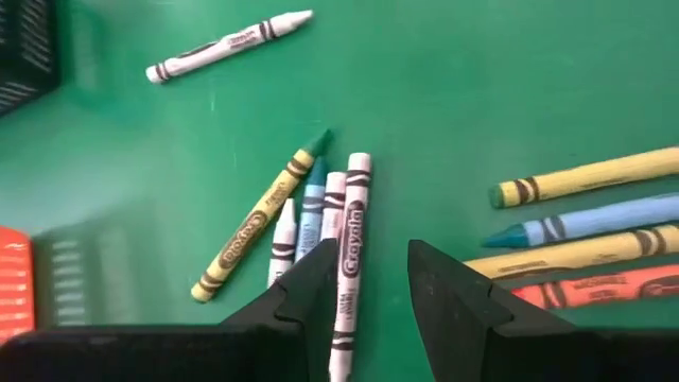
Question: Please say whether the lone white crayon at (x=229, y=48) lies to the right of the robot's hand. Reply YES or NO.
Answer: NO

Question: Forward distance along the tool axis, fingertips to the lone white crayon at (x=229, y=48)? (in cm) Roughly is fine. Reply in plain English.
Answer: 9 centimetres from the fingertips.

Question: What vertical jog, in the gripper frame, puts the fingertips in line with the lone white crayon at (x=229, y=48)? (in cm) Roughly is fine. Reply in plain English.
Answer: 7 centimetres up in the tool frame.

